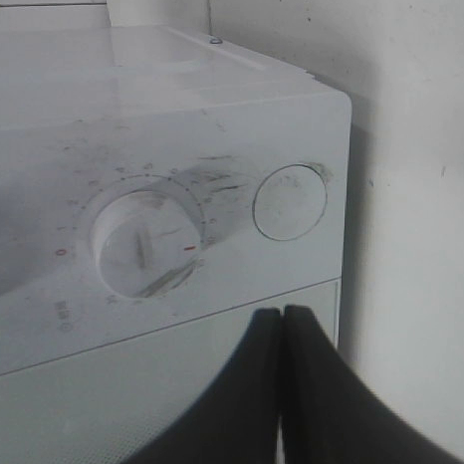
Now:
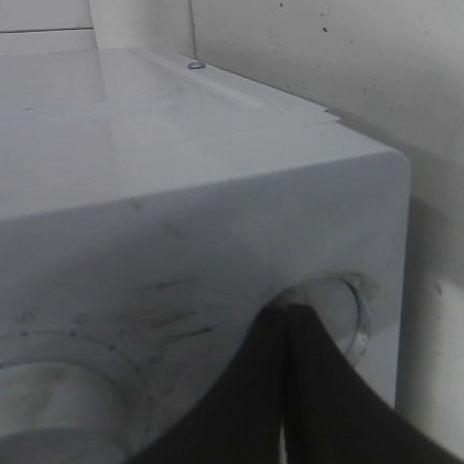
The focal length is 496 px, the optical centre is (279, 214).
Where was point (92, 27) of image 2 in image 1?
[105, 2]
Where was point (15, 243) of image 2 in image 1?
[147, 126]
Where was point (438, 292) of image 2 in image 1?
[371, 185]
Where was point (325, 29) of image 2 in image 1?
[309, 19]
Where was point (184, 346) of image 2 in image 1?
[223, 194]
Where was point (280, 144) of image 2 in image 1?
[277, 88]
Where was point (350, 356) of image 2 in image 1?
[314, 217]
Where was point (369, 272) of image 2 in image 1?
[327, 164]
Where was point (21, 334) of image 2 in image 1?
[145, 175]
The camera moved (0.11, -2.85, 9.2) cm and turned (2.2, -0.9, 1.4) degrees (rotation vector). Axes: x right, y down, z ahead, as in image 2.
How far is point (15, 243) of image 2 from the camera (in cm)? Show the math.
In image 1: (147, 126)
Lens distortion: small
Corrected for the turn = (147, 126) rotated by (-2.2, 0.9, -1.4) degrees = (154, 149)
Parallax in x = 154 − 15 = 139 px
Pixels from centre = 154 − 279 = -125 px
Depth = (focal length × move right − pixels from centre × move ahead) ÷ parallax = (496 × 0.11 − (-125) × 9.2) ÷ 139 = (54.56 − (-1150)) ÷ 139 = 1204.56 ÷ 139 = 8.7 cm
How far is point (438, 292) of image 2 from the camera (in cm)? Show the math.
In image 1: (371, 185)
Lens distortion: small
Corrected for the turn = (371, 185) rotated by (-2.2, 0.9, -1.4) degrees = (378, 202)
Parallax in y = 202 − 292 = -90 px
Pixels from centre = 202 − 214 = -12 px
Depth = (focal length × move down − pixels from centre × move ahead) ÷ parallax = (496 × (-2.85) − (-12) × 9.2) ÷ (-90) = (-1413.6 − (-110.4)) ÷ (-90) = -1303.2 ÷ (-90) = 14.5 cm
